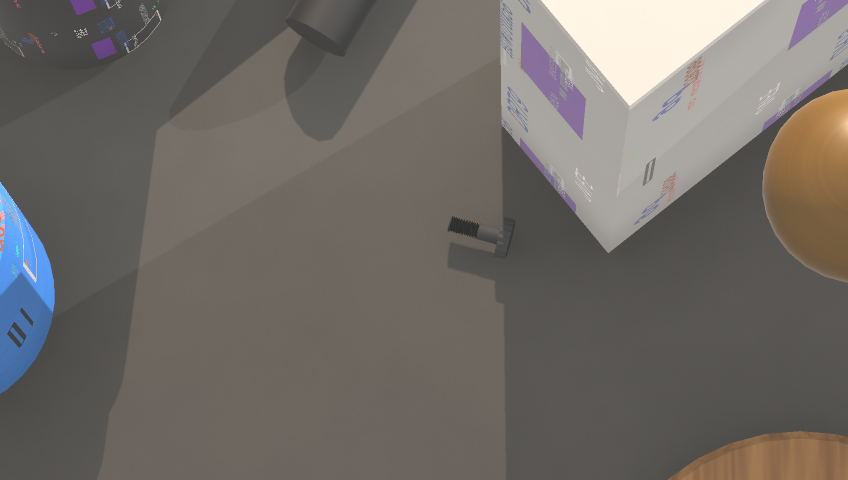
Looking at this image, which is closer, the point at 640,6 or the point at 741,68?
the point at 640,6

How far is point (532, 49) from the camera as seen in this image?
1002 millimetres

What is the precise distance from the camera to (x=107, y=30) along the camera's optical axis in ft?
3.663

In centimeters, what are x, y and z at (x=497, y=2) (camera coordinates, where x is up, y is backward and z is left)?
(8.6, -116.0, -2.6)

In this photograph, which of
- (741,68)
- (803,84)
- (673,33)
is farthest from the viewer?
(803,84)

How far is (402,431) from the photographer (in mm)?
1129

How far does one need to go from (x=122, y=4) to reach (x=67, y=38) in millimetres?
25

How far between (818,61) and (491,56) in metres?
0.124

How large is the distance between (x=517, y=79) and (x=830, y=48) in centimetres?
11.3

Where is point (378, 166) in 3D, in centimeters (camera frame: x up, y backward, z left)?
(2.6, -114.8, 1.6)

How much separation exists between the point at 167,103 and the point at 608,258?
16.8 cm

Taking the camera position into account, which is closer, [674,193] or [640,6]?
[640,6]

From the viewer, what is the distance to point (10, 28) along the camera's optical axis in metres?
1.114

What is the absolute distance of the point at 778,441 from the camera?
3.643 feet

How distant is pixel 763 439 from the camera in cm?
111.2

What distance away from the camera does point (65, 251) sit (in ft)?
3.757

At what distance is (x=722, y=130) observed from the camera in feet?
3.555
